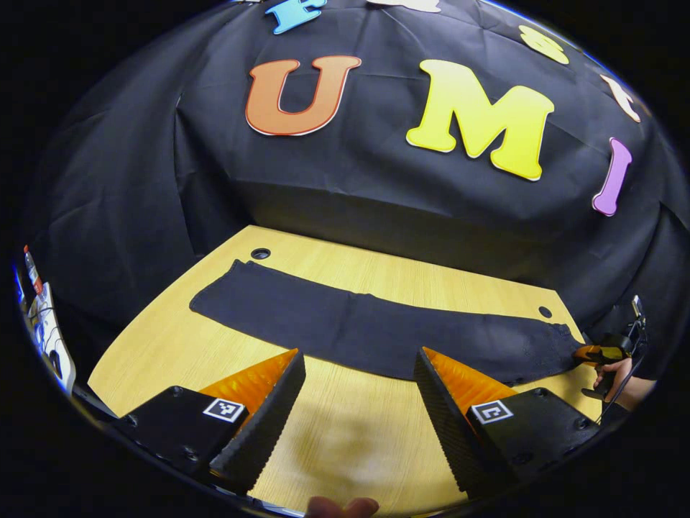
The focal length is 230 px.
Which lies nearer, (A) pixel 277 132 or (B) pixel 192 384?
(B) pixel 192 384

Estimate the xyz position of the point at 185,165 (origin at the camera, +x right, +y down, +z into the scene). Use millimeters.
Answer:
(-533, -346, 558)

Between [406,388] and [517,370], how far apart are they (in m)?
0.23

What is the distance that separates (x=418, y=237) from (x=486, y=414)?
1.822 ft

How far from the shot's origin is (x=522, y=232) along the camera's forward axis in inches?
17.70

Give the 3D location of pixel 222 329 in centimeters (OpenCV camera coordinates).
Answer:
(-22.9, 14.4, 36.3)

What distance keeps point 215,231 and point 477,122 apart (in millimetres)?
882

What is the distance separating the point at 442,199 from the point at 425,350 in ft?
1.48

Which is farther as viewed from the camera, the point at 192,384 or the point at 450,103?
the point at 450,103

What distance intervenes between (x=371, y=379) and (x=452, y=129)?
56.9cm

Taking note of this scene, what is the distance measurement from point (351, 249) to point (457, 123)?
473 mm

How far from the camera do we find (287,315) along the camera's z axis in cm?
41.1

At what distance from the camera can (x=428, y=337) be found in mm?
390

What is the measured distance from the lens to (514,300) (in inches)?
19.43

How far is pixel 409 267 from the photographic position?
0.60 m

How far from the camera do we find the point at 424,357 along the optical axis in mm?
126

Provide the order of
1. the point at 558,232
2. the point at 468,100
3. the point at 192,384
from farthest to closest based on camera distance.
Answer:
the point at 558,232 → the point at 468,100 → the point at 192,384

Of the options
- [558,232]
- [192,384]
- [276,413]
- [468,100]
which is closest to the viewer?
[276,413]

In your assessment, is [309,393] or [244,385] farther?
[309,393]

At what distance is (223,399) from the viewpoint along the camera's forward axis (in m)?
0.07

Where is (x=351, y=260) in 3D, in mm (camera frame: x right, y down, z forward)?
(16, 3, 615)

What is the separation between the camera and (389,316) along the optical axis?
0.44 metres

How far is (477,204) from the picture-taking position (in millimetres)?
463
